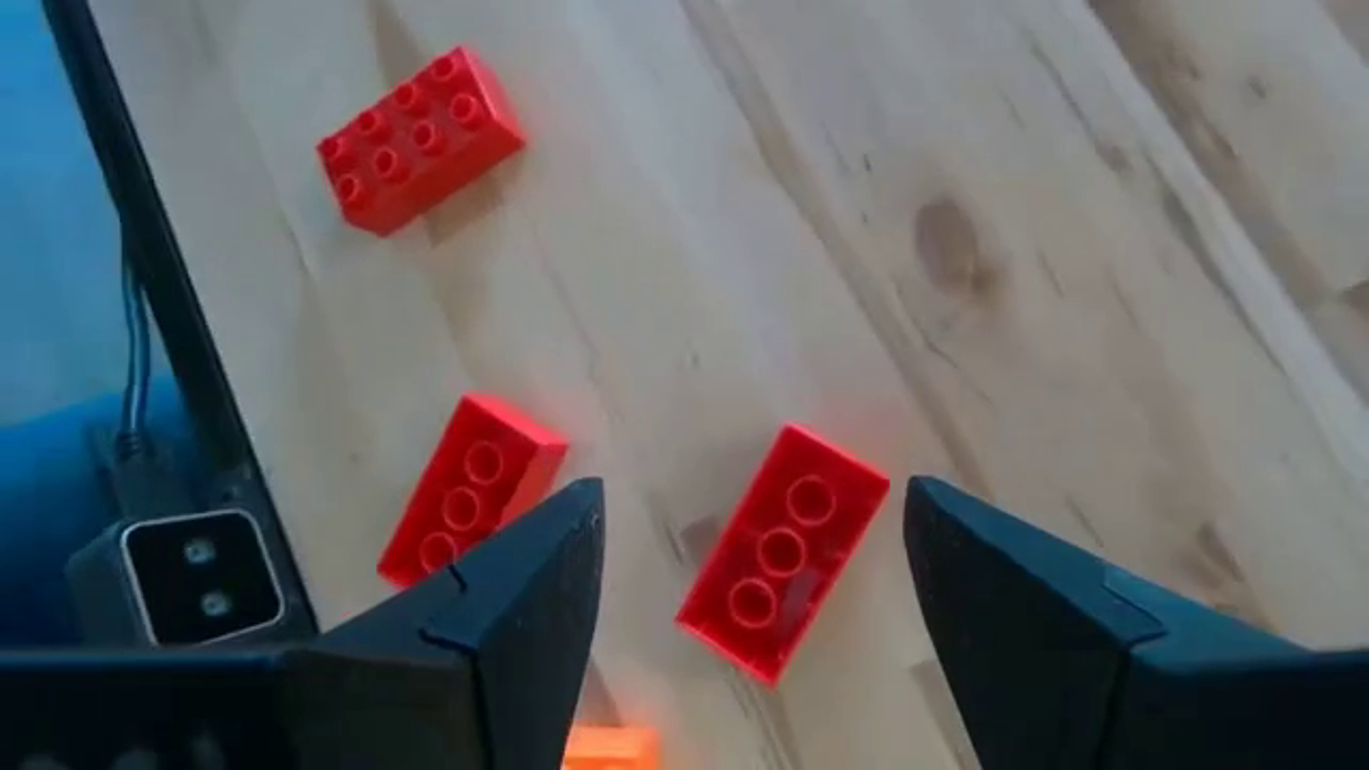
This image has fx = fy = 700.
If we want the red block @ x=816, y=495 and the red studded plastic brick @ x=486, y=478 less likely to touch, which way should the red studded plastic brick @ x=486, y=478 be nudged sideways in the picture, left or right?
Left.
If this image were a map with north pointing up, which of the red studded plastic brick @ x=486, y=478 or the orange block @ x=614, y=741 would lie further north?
The red studded plastic brick.
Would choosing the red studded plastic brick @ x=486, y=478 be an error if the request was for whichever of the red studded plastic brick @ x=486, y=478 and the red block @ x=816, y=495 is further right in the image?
Yes.
